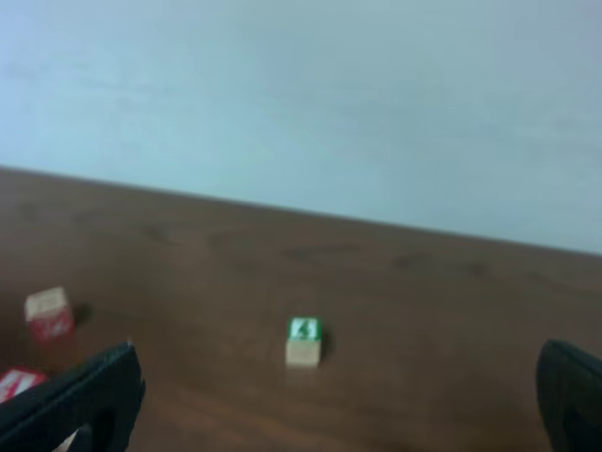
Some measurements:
Looking through the camera, the spot at pixel [258, 77] is about 55 centimetres away.
In this image, the depth of the spot at pixel [159, 211] is roughly 61 centimetres.
In this image, the depth of the spot at pixel [295, 312] is roughly 44 centimetres.
The depth at the spot at pixel [264, 103] is 56 centimetres.
The photo places the spot at pixel [247, 412] at a depth of 34 centimetres.
The photo places the spot at pixel [497, 65] at a depth of 46 centimetres.
The range from the camera to the spot at pixel [19, 373] is 33 centimetres.
